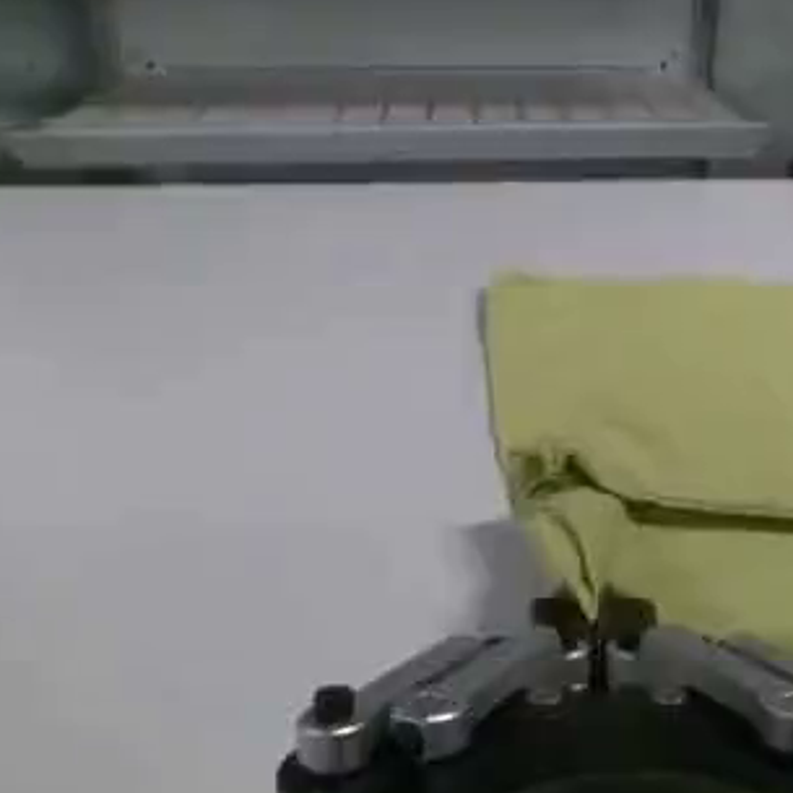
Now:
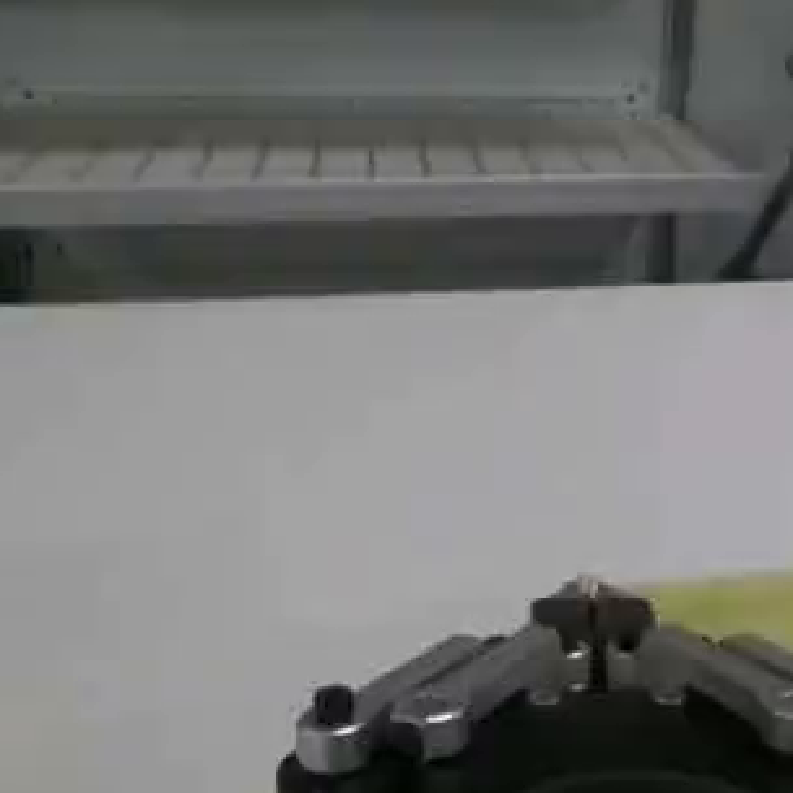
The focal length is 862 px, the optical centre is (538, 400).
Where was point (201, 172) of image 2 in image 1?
[295, 121]
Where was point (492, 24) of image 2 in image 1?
[541, 0]
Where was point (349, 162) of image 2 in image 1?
[412, 115]
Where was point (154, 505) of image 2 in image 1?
[258, 274]
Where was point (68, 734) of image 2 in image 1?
[214, 353]
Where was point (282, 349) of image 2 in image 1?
[343, 208]
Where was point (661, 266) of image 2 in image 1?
hidden
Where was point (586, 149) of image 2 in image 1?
[616, 106]
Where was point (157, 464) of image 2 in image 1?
[260, 258]
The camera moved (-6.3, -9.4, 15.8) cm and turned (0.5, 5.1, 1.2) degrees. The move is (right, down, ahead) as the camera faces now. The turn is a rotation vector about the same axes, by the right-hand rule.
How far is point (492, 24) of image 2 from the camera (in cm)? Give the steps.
Same point in image 1: (541, 0)
Lens distortion: small
Corrected for the turn = (541, 0) rotated by (-0.5, -5.1, -1.2) degrees = (456, 8)
Disparity in x = 456 − 492 = -36 px
Pixels from centre = 456 − 538 = -82 px
Depth = (focal length × move right − pixels from centre × move ahead) ÷ disparity = (862 × (-6.3) − (-82) × 15.8) ÷ (-36) = (-5430.6 − (-1295.6)) ÷ (-36) = -4135 ÷ (-36) = 114.9 cm
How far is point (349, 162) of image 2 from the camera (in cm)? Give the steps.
Same point in image 1: (412, 115)
Lens distortion: small
Corrected for the turn = (412, 115) rotated by (-0.5, -5.1, -1.2) degrees = (327, 122)
Disparity in y = 122 − 162 = -40 px
Pixels from centre = 122 − 400 = -278 px
Depth = (focal length × move down − pixels from centre × move ahead) ÷ disparity = (862 × (-9.4) − (-278) × 15.8) ÷ (-40) = (-8102.8 − (-4392.4)) ÷ (-40) = -3710.4 ÷ (-40) = 92.8 cm
